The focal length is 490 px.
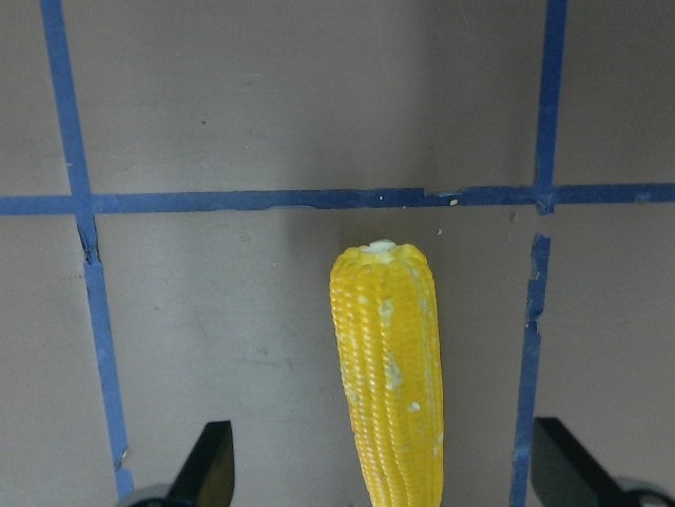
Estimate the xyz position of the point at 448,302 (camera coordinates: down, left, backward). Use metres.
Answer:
(0.026, -0.060, -0.271)

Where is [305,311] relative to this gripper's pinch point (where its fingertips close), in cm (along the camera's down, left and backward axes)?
(-2.7, 3.2, -11.1)

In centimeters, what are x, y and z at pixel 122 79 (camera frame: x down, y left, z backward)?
(-8.5, 10.5, -23.7)

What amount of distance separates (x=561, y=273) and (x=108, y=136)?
9.76 inches

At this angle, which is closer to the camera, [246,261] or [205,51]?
[205,51]

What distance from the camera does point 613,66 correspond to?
0.240m

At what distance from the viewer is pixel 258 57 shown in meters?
0.235

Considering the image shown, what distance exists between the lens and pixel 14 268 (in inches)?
10.27

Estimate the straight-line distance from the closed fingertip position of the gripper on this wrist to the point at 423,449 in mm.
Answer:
95

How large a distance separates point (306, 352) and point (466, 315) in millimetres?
92

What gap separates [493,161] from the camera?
251mm

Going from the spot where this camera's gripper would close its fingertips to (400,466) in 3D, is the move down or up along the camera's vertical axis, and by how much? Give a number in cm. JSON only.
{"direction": "down", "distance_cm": 4.7}

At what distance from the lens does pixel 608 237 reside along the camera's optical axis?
0.263 metres

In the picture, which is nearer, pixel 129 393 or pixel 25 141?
pixel 25 141

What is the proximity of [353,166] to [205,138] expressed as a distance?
0.076m

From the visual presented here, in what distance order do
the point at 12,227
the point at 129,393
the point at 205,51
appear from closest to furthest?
1. the point at 205,51
2. the point at 12,227
3. the point at 129,393

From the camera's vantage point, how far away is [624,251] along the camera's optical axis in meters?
0.266

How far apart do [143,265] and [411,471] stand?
0.175 meters

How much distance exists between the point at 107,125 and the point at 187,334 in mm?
117

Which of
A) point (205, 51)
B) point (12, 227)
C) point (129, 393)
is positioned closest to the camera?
point (205, 51)

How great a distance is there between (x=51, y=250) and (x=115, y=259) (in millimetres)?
34

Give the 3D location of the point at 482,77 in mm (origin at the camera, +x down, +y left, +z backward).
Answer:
(-87, -70, -240)

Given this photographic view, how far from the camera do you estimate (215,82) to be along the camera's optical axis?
0.238 m

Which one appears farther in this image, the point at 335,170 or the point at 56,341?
the point at 56,341

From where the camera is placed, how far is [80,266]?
10.29 inches

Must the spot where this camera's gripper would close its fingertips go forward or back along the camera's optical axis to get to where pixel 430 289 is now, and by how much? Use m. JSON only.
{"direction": "forward", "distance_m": 0.072}

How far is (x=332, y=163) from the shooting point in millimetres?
249
